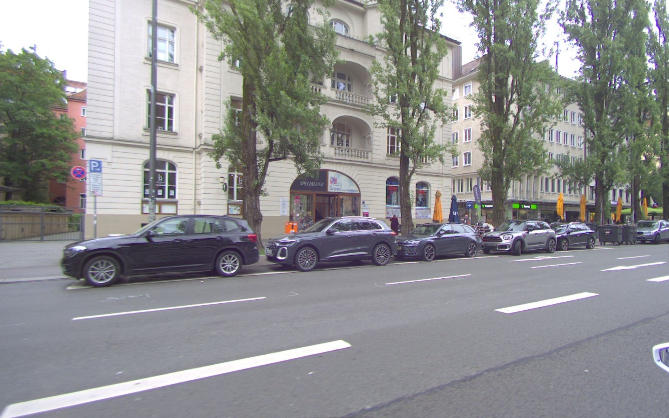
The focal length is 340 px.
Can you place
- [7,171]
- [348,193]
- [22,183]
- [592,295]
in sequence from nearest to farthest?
[592,295] → [348,193] → [7,171] → [22,183]

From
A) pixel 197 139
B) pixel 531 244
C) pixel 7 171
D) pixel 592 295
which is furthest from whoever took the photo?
pixel 7 171

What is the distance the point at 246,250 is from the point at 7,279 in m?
5.71

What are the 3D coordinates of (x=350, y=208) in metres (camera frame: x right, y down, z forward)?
(1.02, -0.20, 26.59)

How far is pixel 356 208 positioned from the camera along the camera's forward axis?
2587 centimetres

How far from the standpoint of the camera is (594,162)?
3162 centimetres

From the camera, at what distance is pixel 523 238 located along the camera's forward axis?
15.8m

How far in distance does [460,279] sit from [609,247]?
49.6ft

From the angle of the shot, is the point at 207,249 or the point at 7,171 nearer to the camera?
the point at 207,249

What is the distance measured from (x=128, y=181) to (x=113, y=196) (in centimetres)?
110

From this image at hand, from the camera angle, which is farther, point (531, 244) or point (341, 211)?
point (341, 211)

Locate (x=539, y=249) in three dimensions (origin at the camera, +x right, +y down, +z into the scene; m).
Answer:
(10.01, 1.82, 16.94)

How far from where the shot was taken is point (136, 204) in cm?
1973

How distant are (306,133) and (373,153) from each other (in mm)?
12426

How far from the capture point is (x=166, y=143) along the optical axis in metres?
20.3

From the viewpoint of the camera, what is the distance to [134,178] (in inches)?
775

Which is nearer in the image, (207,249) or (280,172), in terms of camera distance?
(207,249)

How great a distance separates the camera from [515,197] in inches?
1391

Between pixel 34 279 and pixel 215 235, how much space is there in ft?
14.3

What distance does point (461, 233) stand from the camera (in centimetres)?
1424

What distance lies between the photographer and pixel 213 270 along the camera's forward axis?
32.8 feet

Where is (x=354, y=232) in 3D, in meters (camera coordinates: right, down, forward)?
(0.57, 0.66, 11.34)

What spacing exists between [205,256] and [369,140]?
19.5 meters
